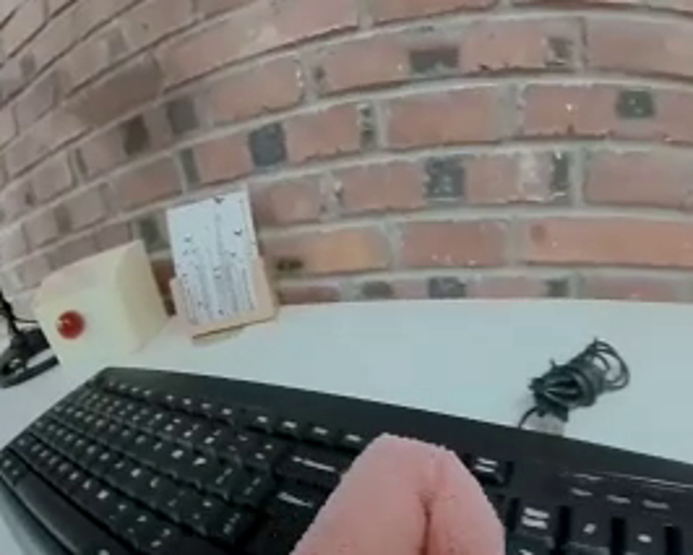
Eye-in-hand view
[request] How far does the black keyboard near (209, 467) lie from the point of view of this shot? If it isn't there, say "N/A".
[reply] By my estimate, the black keyboard near (209, 467) is 170 millimeters from the camera.
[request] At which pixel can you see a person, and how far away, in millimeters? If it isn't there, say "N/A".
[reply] N/A
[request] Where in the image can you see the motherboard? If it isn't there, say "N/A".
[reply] N/A
